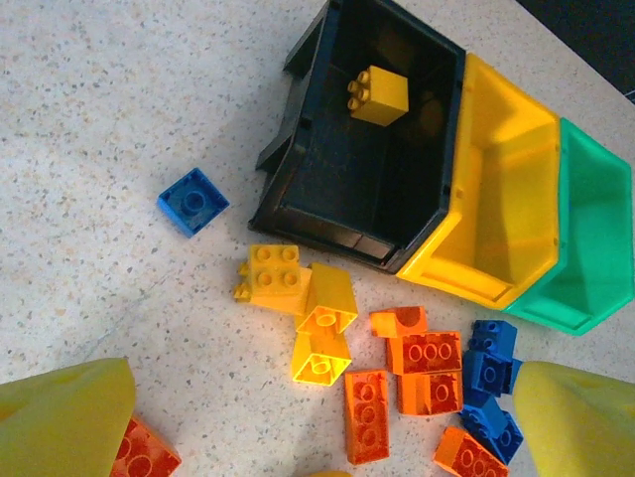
With y measured upward from the image's bottom edge, is the y of the yellow brick @ (377, 94) greater than the y of the blue square brick @ (192, 201)?
Answer:
yes
For an observer opposite the camera and looking at it, does the blue square brick @ (192, 201) appear to the left of the yellow brick @ (377, 94)?
Answer:
no
For someone facing the lens head-on, which arm, right or left, could reach the blue square brick @ (192, 201) without crossing their body?
Answer:
right
